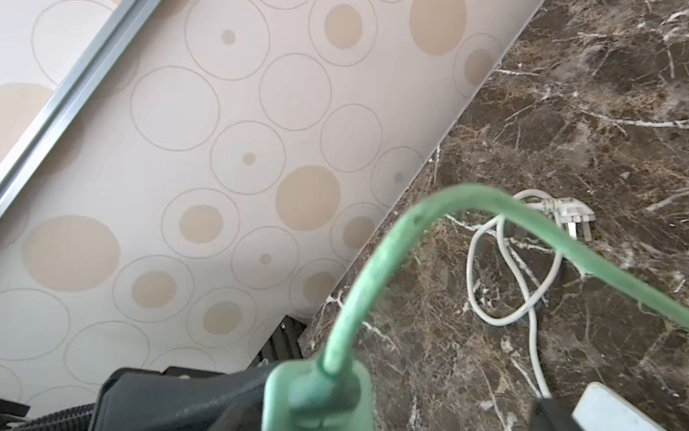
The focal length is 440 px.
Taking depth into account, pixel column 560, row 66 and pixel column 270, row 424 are 58.8 cm apart.
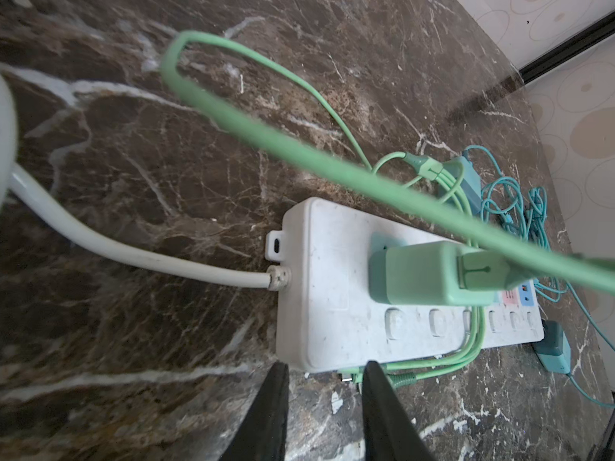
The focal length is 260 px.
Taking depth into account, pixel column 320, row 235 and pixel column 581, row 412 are 51.8 cm apart.
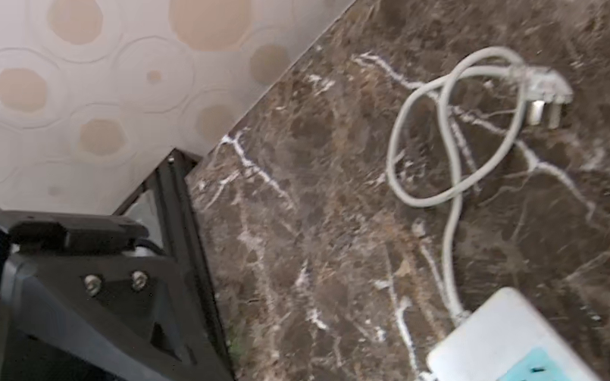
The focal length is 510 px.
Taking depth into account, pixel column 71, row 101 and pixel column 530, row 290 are 56.6 cm apart.
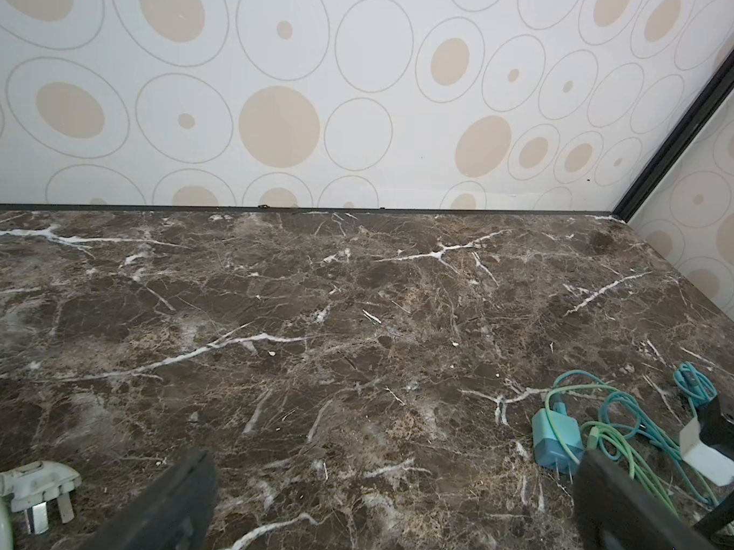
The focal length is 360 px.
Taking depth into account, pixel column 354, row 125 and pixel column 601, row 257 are 48.5 cm apart.
